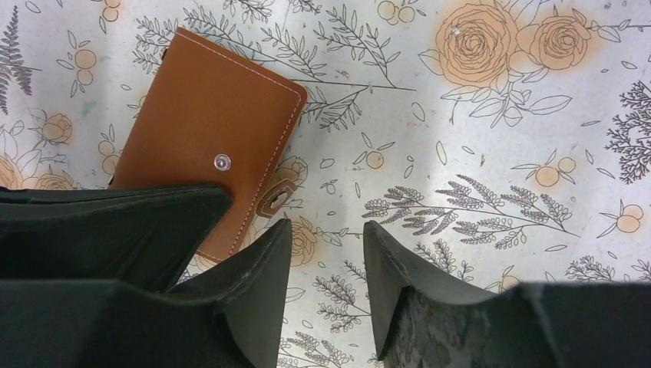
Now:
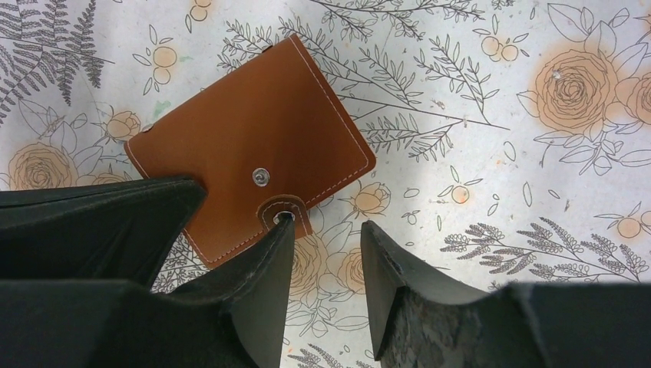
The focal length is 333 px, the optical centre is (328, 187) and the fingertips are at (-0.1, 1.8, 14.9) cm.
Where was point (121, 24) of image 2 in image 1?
[43, 33]
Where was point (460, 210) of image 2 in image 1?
[376, 175]
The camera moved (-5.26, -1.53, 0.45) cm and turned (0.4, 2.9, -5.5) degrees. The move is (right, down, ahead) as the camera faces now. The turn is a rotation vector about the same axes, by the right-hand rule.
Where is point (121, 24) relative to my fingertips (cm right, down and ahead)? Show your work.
In image 1: (43, 33)
Lens distortion: small
Without the rotation = (43, 33) rotated by (-0.4, -2.9, 5.5) degrees = (31, 0)
Disparity in x = 31 - 121 = -90 px
Pixels from centre = 31 - 328 = -297 px
Depth = (focal length * move right - pixels from centre * move ahead) / disparity = (333 * (-5.26) - (-297) * 0.45) / (-90) = (-1751.58 - (-133.65)) / (-90) = -1617.93 / (-90) = 18.0 cm
Right of the camera = (x - centre x) * depth / focal length = (121 - 328) * 18.0 / 333 = -11.2 cm
Down from the camera = (y - centre y) * depth / focal length = (24 - 187) * 18.0 / 333 = -8.8 cm
From the fingertips = (right, down, depth) - fingertips = (-11.2, -8.8, 18.0) - (-0.1, 1.8, 14.9) = (-11.1, -10.6, 3.1) cm
Between the fingers? no
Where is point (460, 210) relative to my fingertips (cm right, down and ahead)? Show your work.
In image 1: (376, 175)
Lens distortion: small
Without the rotation = (376, 175) rotated by (-0.4, -2.9, 5.5) degrees = (360, 181)
Disparity in x = 360 - 460 = -100 px
Pixels from centre = 360 - 328 = 32 px
Depth = (focal length * move right - pixels from centre * move ahead) / disparity = (333 * (-5.26) - 32 * 0.45) / (-100) = (-1751.58 - 14.4) / (-100) = -1765.98 / (-100) = 17.7 cm
Right of the camera = (x - centre x) * depth / focal length = (460 - 328) * 17.7 / 333 = 7.0 cm
Down from the camera = (y - centre y) * depth / focal length = (210 - 187) * 17.7 / 333 = 1.2 cm
From the fingertips = (right, down, depth) - fingertips = (7.0, 1.2, 17.7) - (-0.1, 1.8, 14.9) = (7.1, -0.6, 2.8) cm
Between the fingers? no
